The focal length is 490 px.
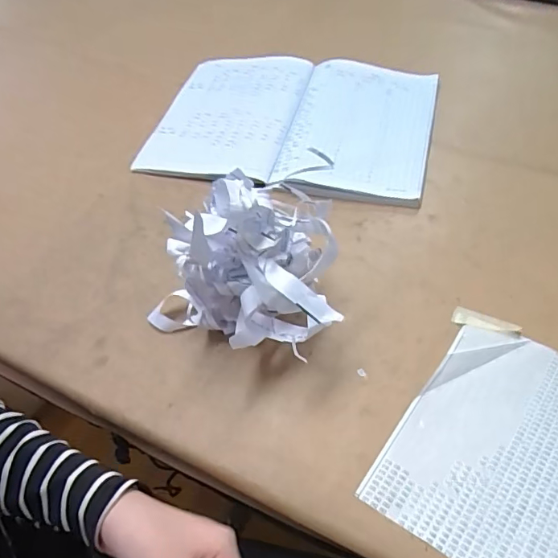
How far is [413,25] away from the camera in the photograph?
2.652 ft

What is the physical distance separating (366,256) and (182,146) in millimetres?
274

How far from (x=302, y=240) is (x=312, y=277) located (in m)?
0.04

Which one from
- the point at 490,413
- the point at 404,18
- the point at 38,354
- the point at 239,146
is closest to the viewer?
the point at 490,413

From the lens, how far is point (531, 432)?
0.36 metres

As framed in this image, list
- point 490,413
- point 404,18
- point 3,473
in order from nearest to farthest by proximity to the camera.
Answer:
point 3,473, point 490,413, point 404,18

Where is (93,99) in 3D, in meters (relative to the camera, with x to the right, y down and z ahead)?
(-0.251, -0.237, 0.720)

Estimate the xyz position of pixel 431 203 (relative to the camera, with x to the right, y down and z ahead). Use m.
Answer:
(0.163, -0.075, 0.531)

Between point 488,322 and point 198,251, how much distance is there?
10.38 inches

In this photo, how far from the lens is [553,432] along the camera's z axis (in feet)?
1.17

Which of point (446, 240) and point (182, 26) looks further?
point (182, 26)

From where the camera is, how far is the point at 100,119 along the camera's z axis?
0.69 m

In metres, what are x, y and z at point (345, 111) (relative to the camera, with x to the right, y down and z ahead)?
(0.082, -0.196, 0.626)

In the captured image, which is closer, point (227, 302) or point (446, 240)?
point (227, 302)

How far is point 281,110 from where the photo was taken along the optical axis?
632 millimetres

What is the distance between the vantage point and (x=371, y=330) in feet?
1.45

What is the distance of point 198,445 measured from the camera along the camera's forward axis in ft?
1.24

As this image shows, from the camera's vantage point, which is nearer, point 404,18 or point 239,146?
point 239,146

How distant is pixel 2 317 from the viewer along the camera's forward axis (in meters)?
0.47

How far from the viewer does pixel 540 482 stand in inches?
13.09

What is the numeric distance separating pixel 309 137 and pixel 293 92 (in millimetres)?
88

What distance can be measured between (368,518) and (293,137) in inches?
17.15

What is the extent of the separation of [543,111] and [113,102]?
1.827ft
